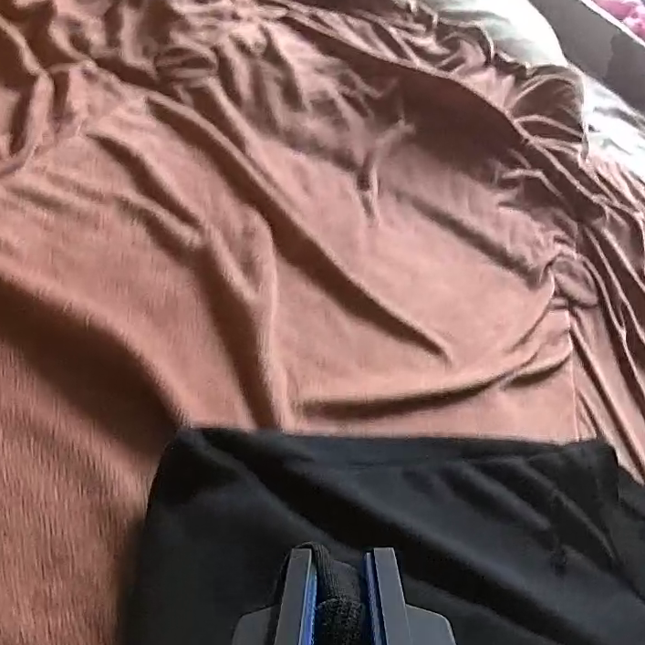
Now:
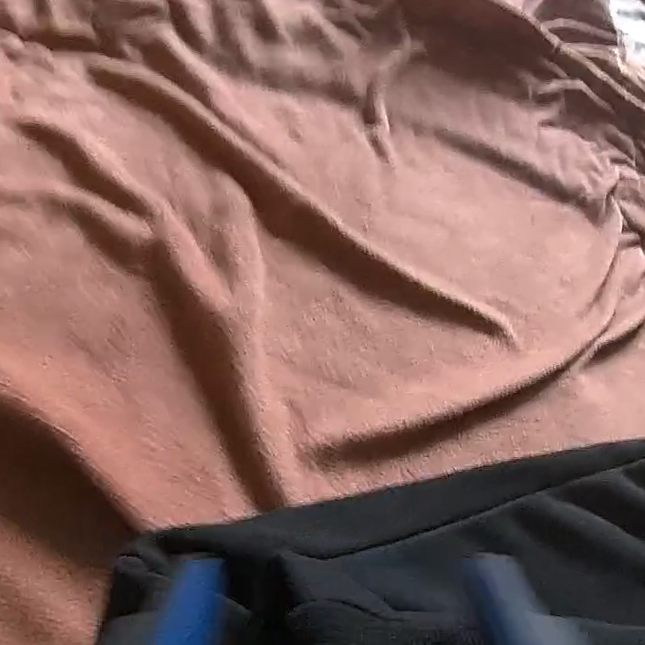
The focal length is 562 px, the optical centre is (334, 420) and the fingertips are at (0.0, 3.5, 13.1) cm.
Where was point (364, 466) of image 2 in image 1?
[335, 421]
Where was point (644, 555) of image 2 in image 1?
[536, 521]
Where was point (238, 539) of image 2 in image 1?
[254, 442]
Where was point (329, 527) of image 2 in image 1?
[314, 447]
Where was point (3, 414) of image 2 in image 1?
[87, 341]
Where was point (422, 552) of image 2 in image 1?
[373, 479]
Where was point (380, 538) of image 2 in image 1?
[348, 460]
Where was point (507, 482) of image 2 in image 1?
[436, 448]
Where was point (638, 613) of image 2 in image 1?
[531, 560]
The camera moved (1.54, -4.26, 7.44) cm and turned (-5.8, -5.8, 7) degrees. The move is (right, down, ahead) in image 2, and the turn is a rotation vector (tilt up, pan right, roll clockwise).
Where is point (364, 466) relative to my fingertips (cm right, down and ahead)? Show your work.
Same point in image 1: (335, 421)
Lens distortion: small
Corrected for the turn = (335, 421) rotated by (5.8, 5.8, -7) degrees = (389, 360)
Disparity in y = 360 - 466 = -106 px
Pixels from centre = 360 - 420 = -60 px
Depth = (focal length * move down - pixels from centre * move ahead) / disparity = (562 * (-4.26) - (-60) * 7.44) / (-106) = (-2394.12 - (-446.4)) / (-106) = -1947.72 / (-106) = 18.4 cm
Right of the camera = (x - centre x) * depth / focal length = (364 - 334) * 18.4 / 562 = 1.0 cm
Down from the camera = (y - centre y) * depth / focal length = (466 - 420) * 18.4 / 562 = 1.5 cm
Offset = (right, down, depth) - fingertips = (1.0, 1.5, 18.4) - (0.0, 3.5, 13.1) = (1.0, -2.0, 5.3) cm
Between the fingers? no
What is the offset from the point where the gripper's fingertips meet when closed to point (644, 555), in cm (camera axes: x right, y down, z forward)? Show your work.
Same point in image 1: (536, 521)
Lens distortion: too large to triangulate
Depth by eye ≈ 18.7 cm
Right of the camera ≈ 11.9 cm
Down from the camera ≈ 5.2 cm
Offset = (right, down, depth) - fingertips = (11.9, 5.2, 18.7) - (0.0, 3.5, 13.1) = (11.9, 1.7, 5.6) cm
Between the fingers? no
